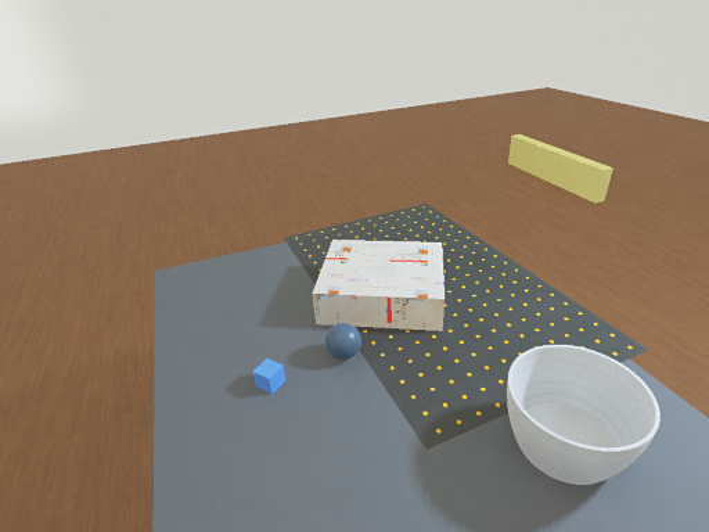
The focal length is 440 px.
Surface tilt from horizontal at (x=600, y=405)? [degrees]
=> 72
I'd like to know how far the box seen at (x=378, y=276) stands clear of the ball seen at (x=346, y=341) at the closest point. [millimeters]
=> 42
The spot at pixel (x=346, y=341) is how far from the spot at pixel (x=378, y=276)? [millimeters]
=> 154
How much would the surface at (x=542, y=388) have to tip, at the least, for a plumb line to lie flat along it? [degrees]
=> 18
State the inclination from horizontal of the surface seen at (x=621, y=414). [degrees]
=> 74
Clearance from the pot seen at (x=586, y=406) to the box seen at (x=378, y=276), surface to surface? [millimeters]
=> 171
